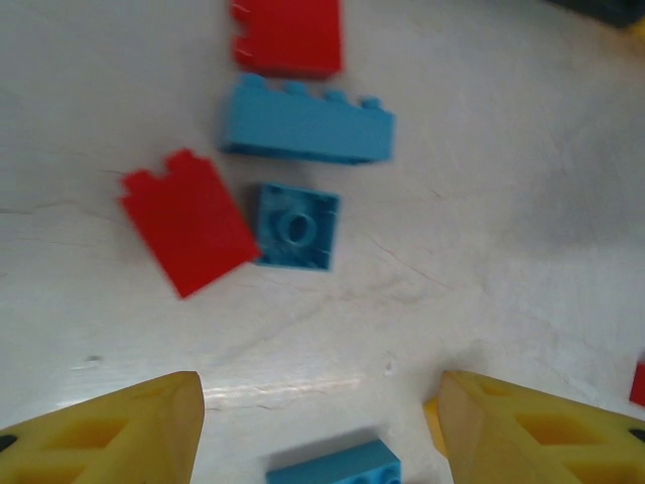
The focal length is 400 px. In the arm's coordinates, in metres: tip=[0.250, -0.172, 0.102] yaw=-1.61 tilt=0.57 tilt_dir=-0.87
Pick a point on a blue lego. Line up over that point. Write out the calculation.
Blue lego: at (333, 467)
Going straight down, the gripper lands at: (234, 311)
Offset right in the image ≈ 0.043 m
Offset up in the image ≈ -0.079 m
Image right, in the arm's axes = (cos(yaw), sin(yaw)) = (cos(-1.61), sin(-1.61)) = (-0.039, -0.999)
Image up, in the arm's axes = (-sin(yaw), cos(yaw)) = (0.999, -0.039)
Move = offset right × image right + offset up × image up = 0.043 × (-0.039, -0.999) + (-0.079) × (0.999, -0.039) = (-0.081, -0.040) m
Target = tip + move = (0.250, -0.172) + (-0.081, -0.040) = (0.169, -0.212) m
Length of the move = √((-0.081)² + (-0.040)²) = 0.090 m
Lined up before moving (within 0.02 m)? 0.090 ≥ 0.02, so no
